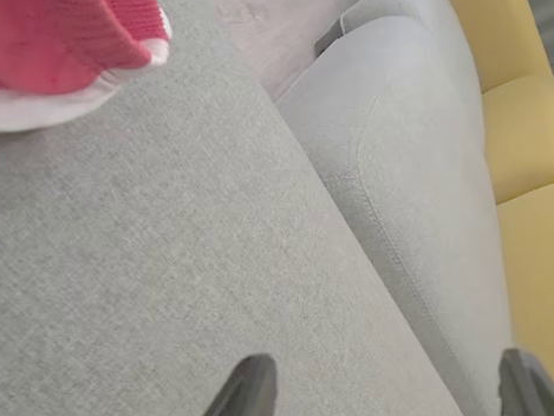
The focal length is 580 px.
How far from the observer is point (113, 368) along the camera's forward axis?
19.3 centimetres

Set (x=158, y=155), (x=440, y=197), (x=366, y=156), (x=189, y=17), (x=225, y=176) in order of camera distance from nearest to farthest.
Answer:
(x=158, y=155) < (x=225, y=176) < (x=189, y=17) < (x=366, y=156) < (x=440, y=197)

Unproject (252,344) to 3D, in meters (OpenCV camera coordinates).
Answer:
(-0.011, 0.060, 0.255)

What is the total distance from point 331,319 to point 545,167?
63.54 inches

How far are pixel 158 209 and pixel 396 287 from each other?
0.476 m

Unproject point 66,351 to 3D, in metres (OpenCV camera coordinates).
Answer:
(-0.063, 0.044, 0.183)

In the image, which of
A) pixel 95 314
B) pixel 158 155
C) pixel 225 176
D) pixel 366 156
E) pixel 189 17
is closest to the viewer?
pixel 95 314

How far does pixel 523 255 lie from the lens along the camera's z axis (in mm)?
1378

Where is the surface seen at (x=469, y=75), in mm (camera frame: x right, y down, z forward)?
(723, -501, 2200)

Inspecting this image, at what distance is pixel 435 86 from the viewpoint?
122.4 centimetres

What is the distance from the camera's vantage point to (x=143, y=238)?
0.763 feet

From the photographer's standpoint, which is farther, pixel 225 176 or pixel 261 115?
pixel 261 115

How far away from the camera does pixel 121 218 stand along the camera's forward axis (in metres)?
0.227

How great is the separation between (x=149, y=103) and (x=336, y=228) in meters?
0.181

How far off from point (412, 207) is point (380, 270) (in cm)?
9.6

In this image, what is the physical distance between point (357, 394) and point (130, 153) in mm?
173

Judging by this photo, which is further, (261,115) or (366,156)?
(366,156)

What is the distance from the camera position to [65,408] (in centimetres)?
17.3

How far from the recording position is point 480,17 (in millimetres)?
2741

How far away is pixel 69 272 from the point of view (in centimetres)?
19.7

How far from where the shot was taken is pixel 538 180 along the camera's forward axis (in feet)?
5.646

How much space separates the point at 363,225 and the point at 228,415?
0.580 metres

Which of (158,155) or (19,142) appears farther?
(158,155)
